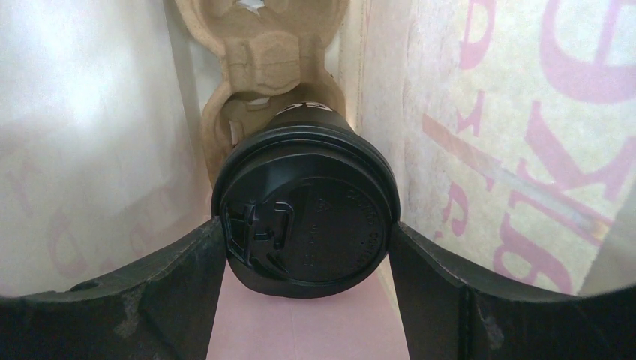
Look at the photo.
Under 4 cm from the camera, the spot at pixel column 438, row 295?
Options: No | Yes
No
Say the depth of the spot at pixel column 332, row 193.
Options: 7.5 cm | 13.1 cm
13.1 cm
Which is further off, the spot at pixel column 472, row 273 or the spot at pixel column 320, row 154?
Options: the spot at pixel column 320, row 154 | the spot at pixel column 472, row 273
the spot at pixel column 320, row 154
Estimate depth: the spot at pixel column 325, row 201.
Options: 13.3 cm | 7.7 cm
13.3 cm
From the camera, how far is the spot at pixel column 281, row 195?
Options: 13.1 cm | 7.3 cm | 2.2 cm | 4.1 cm
13.1 cm
how far between the spot at pixel column 438, row 295 and the spot at pixel column 472, row 273
1.1 cm
Estimate how far the spot at pixel column 203, row 345 lies from the spot at pixel column 325, row 201 in the physical scene.
Options: 6.9 cm | 3.3 cm | 29.4 cm | 14.2 cm
6.9 cm
